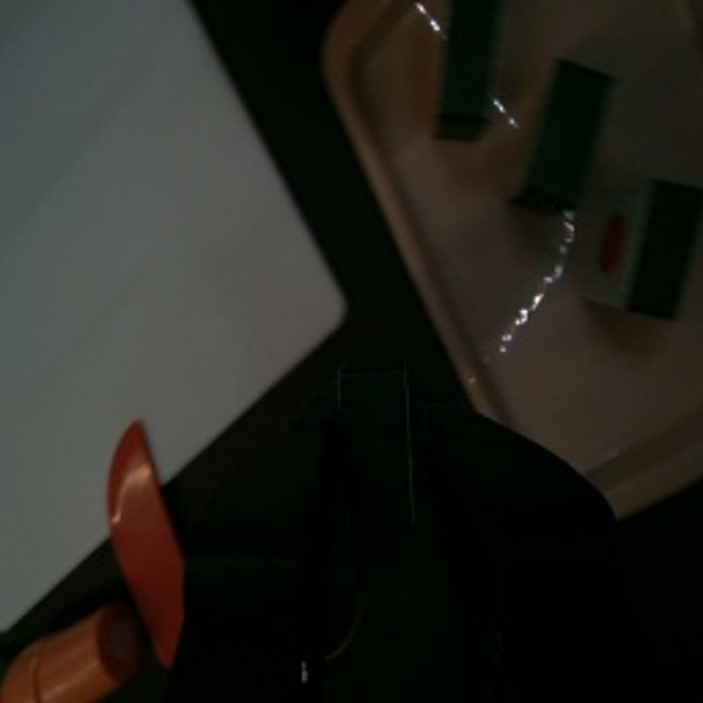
Which is farther from the spot the photo was taken from, the point at (x=6, y=358) or the point at (x=547, y=352)? Answer in a sentence. Seen from the camera, of the point at (x=6, y=358) and the point at (x=547, y=352) the further one is the point at (x=6, y=358).
The point at (x=394, y=31) vs the point at (x=454, y=105): is the first one farther from the camera? Yes
Which has more distance from the camera: the point at (x=207, y=39) or the point at (x=448, y=89)? Answer in a sentence. Between the point at (x=448, y=89) and the point at (x=207, y=39), the one lying at greater depth is the point at (x=207, y=39).
Can you tell how far the point at (x=113, y=199) is from the camera? Answer in a sentence. Along the camera's viewing axis, the point at (x=113, y=199) is 8.4 inches out.
